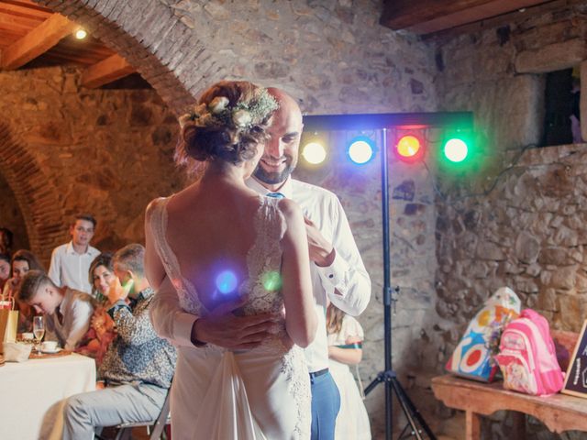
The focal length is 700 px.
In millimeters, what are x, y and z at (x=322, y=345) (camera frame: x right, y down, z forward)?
(85, 369, 2055)

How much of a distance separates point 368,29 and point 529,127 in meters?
1.29

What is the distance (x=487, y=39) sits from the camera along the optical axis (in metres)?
4.83

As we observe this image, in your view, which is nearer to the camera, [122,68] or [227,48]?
[227,48]

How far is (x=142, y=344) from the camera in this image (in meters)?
3.64

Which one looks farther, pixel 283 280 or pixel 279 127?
pixel 279 127

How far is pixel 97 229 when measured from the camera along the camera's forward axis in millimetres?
7164

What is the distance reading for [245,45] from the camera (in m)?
4.29

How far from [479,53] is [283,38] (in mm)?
1432

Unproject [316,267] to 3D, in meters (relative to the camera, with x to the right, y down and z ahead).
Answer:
(0.06, 0.13, 1.92)

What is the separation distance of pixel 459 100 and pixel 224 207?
3800mm

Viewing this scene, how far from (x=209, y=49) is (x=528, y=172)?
7.21 ft

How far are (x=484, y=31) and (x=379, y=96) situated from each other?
0.85 m

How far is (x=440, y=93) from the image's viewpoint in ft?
17.0

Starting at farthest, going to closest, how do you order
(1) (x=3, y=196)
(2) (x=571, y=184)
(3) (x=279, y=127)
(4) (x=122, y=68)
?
(1) (x=3, y=196), (4) (x=122, y=68), (2) (x=571, y=184), (3) (x=279, y=127)

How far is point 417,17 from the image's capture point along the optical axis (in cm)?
469

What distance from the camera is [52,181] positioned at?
7.14 meters

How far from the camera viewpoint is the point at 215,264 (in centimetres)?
159

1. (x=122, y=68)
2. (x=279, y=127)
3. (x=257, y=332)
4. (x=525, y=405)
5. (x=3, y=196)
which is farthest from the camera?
(x=3, y=196)

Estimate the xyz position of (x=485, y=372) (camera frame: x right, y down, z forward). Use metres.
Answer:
(1.09, 0.87, 3.96)

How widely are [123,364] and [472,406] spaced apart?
194cm

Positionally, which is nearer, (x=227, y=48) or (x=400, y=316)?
(x=227, y=48)

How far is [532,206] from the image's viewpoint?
4555 mm
